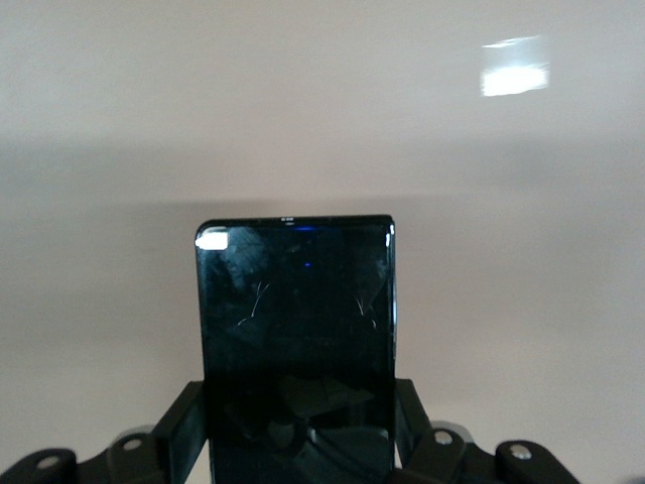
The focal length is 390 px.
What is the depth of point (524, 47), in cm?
23.1
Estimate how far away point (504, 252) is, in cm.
27.1
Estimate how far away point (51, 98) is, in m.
0.21
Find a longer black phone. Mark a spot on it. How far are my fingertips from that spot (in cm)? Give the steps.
Where the fingertips would meet: pixel (301, 394), depth ≈ 16.4 cm
Longer black phone: pixel (298, 292), depth ≈ 13.8 cm
Forward = object depth − fingertip depth = 13.8 − 16.4 = -2.6 cm
Right of the fingertips ≈ 0.1 cm
Down from the fingertips ≈ -4.6 cm
Distance = √(forward² + right² + down²) = √((-2.6)² + 0.1² + (-4.6)²) = 5.3 cm
